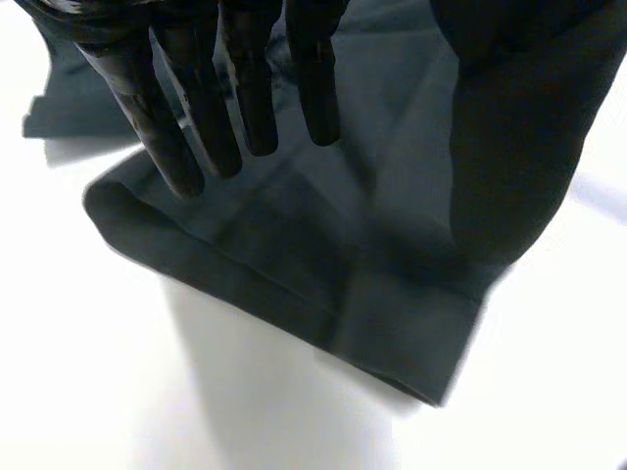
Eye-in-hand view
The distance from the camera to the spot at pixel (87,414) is 20.8 cm.
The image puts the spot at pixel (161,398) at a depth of 21.1 cm.
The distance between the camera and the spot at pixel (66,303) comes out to 23.4 cm.
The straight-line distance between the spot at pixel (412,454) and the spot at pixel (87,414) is 17.6 cm.
